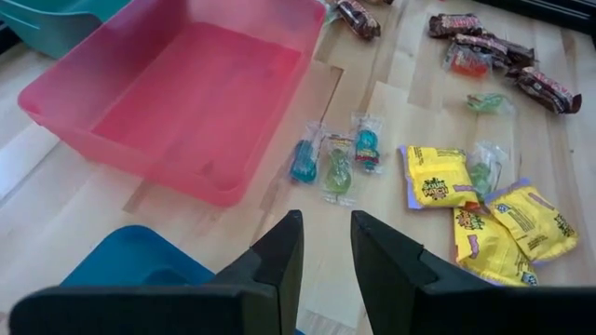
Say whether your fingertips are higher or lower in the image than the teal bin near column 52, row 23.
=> The fingertips are lower in the image.
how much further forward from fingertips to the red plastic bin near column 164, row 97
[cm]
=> Along the gripper's pointing direction, the red plastic bin near column 164, row 97 lies ahead of the fingertips by 24.0 cm.
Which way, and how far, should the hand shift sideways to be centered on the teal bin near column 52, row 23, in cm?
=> The sideways correction needed to align the end effector with the teal bin near column 52, row 23 is 23.7 cm to the left.
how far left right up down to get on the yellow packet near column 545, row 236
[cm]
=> In the wrist camera view, aligning the jaws with the yellow packet near column 545, row 236 takes a move of 21.5 cm to the right and 9.6 cm down.
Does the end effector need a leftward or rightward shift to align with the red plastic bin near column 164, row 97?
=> The lateral correction needed for the red plastic bin near column 164, row 97 is to the left.
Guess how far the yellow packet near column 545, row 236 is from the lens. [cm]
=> The distance between the lens and the yellow packet near column 545, row 236 is 27.6 cm.
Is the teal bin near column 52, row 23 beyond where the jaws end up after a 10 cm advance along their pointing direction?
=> yep
